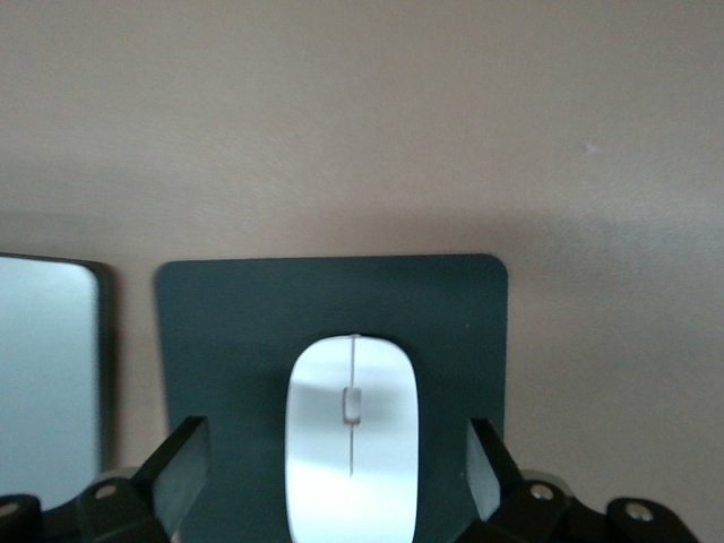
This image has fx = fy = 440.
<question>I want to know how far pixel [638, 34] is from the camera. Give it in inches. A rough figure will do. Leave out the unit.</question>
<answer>7</answer>
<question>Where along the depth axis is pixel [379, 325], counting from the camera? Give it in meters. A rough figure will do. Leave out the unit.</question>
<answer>0.20</answer>
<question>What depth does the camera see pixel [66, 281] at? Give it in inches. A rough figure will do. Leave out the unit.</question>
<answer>7</answer>
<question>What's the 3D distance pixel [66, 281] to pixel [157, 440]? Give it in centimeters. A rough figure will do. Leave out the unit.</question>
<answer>9</answer>
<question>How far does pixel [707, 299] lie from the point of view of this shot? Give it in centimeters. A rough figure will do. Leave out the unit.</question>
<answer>20</answer>
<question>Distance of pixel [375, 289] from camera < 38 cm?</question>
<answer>Yes</answer>
